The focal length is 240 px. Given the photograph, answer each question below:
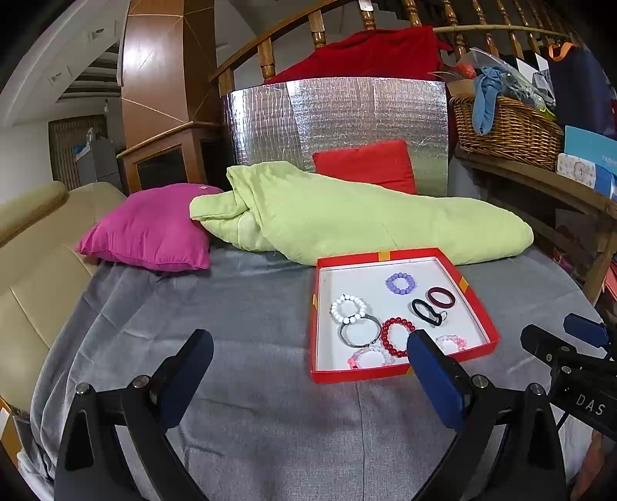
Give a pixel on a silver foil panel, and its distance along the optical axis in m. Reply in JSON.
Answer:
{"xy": [335, 115], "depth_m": 0.861}

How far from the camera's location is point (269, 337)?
1.167 feet

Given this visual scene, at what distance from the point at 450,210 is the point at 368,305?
0.325 m

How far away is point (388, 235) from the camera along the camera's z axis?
1.527ft

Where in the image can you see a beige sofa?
(34, 246)

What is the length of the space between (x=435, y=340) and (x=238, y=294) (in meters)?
0.380

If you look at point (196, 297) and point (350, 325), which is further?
point (196, 297)

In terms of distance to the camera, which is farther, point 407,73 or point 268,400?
point 407,73

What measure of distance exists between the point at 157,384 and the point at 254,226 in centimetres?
45.1

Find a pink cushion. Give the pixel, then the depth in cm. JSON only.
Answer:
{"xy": [150, 227], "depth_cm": 48.8}

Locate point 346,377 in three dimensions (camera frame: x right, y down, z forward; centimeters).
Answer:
(4.7, 13.9, 26.5)

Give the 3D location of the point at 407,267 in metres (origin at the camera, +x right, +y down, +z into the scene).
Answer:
(0.202, 0.007, 0.453)

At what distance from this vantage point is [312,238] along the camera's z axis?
0.475m

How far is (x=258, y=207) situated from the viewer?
1.563 ft

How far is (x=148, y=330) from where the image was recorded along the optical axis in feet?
1.265

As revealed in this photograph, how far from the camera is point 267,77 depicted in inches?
32.79

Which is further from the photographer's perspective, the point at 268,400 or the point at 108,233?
the point at 108,233

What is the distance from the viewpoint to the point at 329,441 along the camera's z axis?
20.1 centimetres

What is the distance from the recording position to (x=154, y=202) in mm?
539

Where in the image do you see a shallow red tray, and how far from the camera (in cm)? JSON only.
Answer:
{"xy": [478, 308], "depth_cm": 29.7}

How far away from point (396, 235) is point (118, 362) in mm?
610
